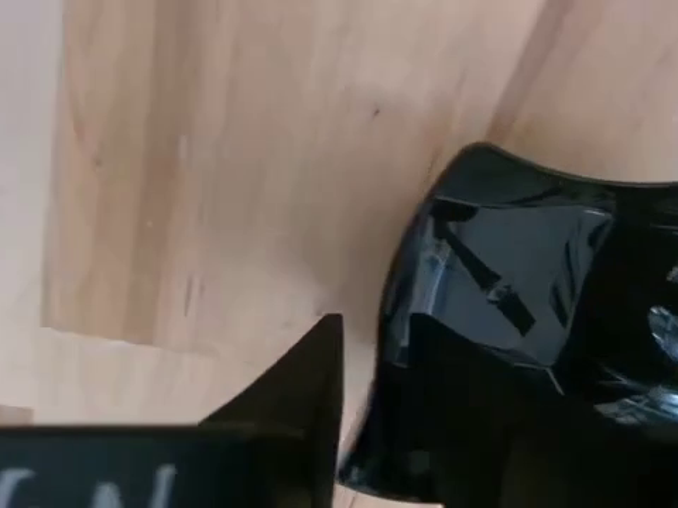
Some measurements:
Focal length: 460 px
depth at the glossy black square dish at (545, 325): 0.114 m.
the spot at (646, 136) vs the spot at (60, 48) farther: The spot at (646, 136).
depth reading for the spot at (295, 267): 0.118 m.
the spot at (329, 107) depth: 0.102 m.
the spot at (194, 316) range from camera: 0.120 m.
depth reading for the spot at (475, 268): 0.110 m.
